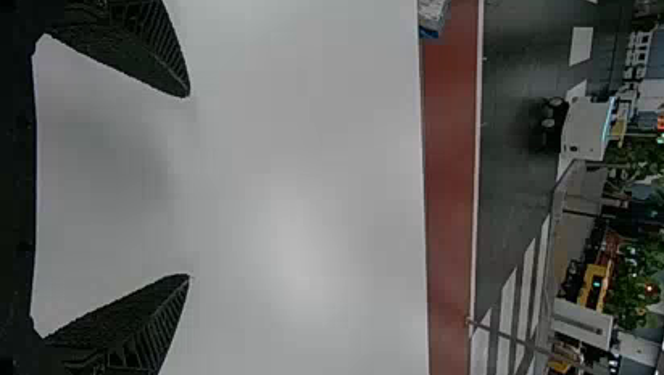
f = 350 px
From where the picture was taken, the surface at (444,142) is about 236 cm away.
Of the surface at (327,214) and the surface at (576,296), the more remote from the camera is the surface at (576,296).
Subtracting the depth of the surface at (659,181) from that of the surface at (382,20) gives -635 cm.
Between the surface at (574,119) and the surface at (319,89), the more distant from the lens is the surface at (574,119).
